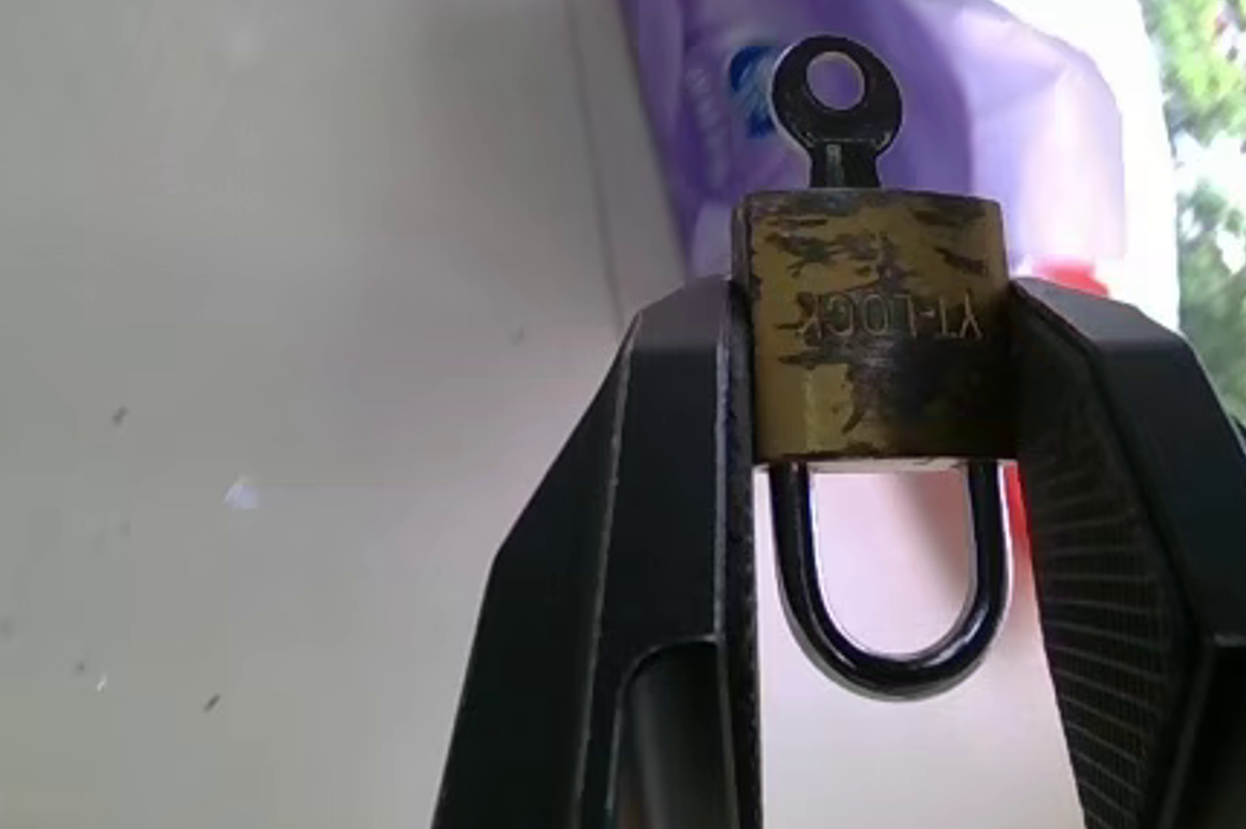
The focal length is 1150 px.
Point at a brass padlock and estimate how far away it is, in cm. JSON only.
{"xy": [877, 290], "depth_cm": 9.8}
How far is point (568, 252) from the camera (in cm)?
26.3
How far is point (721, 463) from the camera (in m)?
0.069
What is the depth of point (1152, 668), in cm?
6.4
